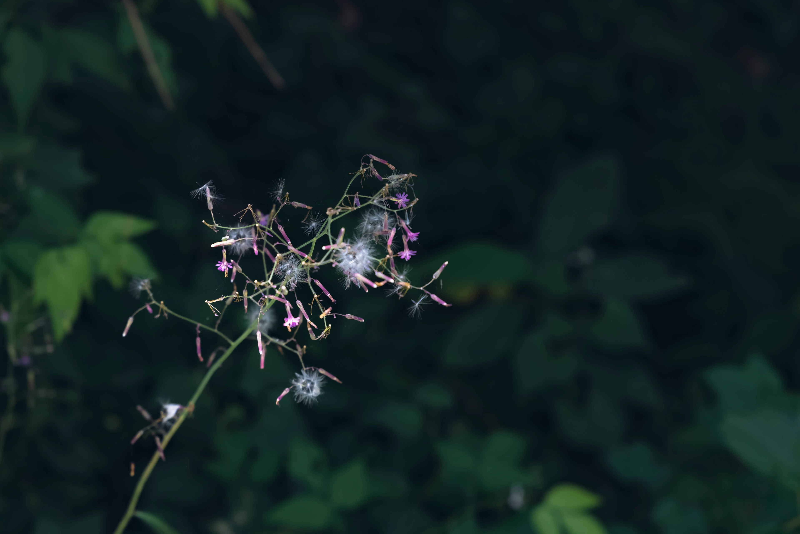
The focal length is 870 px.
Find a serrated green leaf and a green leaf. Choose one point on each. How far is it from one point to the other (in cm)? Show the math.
Serrated green leaf: at (632, 278), depth: about 51.8 cm
Green leaf: at (476, 269), depth: about 51.0 cm
Offset across the image: about 9.3 cm
Depth offset = 51.8 - 51.0 = 0.8 cm
Straight-line distance = sqrt(offset across the image^2 + depth offset^2) = sqrt(9.3^2 + 0.8^2) = 9.3 cm
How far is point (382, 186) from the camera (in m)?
0.292
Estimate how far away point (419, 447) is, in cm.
50.4
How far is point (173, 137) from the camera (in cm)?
50.3
